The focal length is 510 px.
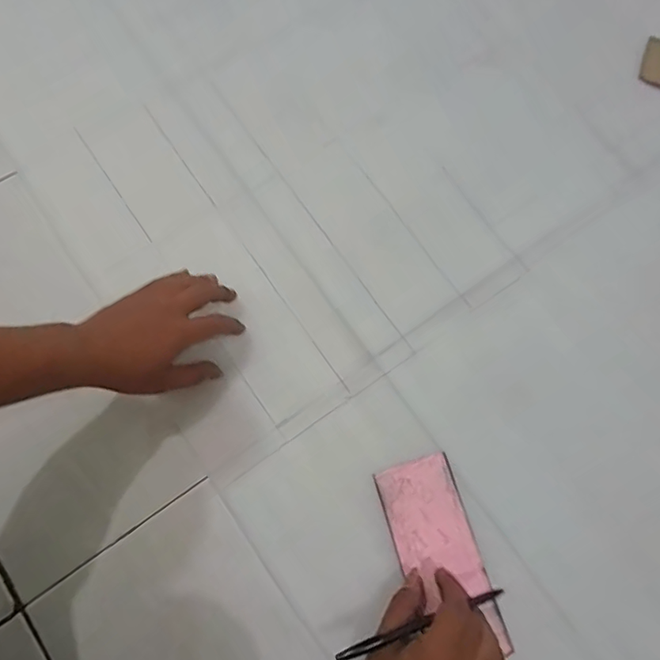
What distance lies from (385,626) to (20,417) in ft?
1.280

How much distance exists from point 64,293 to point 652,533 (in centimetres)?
76.7

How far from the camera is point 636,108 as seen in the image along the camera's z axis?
655 mm

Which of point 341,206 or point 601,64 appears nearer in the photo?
point 341,206

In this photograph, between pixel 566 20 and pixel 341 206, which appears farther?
pixel 566 20

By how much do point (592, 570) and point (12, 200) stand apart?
79.7cm

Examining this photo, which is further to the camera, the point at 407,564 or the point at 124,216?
the point at 124,216

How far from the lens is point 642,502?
24.84 inches

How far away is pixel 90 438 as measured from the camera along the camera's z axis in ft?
1.632

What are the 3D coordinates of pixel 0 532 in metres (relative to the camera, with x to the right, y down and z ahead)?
(-0.313, 0.193, 0.473)

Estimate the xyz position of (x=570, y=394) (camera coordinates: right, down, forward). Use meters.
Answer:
(0.351, 0.095, 0.757)

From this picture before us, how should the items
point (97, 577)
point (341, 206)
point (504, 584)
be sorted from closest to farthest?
point (97, 577) → point (341, 206) → point (504, 584)

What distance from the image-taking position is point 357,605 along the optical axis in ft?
1.569

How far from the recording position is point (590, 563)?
609mm

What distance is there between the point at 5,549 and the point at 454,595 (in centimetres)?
41.3

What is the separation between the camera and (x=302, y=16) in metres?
0.651

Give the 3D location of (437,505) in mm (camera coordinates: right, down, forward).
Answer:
(105, 173, 505)

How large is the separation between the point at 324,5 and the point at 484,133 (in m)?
0.266

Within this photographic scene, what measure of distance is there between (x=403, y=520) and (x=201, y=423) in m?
0.220

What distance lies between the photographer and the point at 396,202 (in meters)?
0.589

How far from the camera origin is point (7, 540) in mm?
473

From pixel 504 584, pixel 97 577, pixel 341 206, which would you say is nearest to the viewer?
pixel 97 577

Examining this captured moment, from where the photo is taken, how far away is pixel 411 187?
23.54 inches
